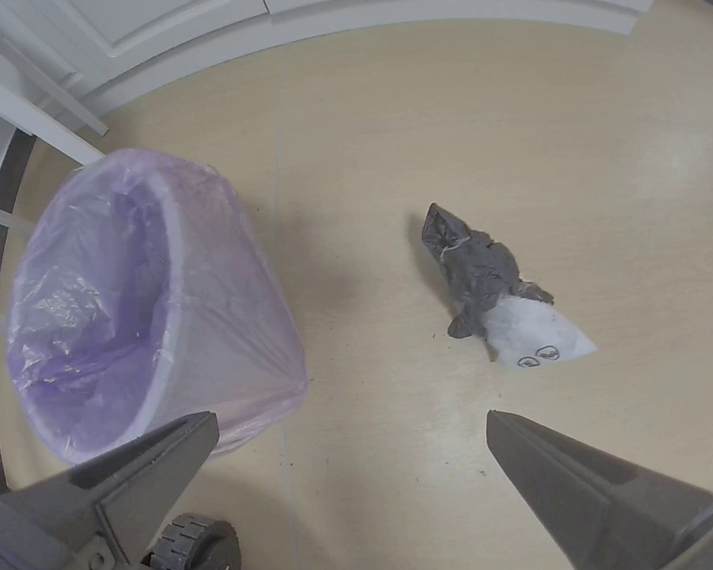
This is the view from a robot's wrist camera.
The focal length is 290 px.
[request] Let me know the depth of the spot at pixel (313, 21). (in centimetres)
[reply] 43.8 cm
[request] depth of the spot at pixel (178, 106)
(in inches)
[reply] 19.5 in
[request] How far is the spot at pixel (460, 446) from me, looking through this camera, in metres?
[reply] 0.322 m
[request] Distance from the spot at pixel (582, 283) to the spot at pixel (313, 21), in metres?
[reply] 0.641 m
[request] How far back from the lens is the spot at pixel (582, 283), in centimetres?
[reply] 33.2 cm
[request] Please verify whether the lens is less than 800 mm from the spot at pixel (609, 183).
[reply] yep
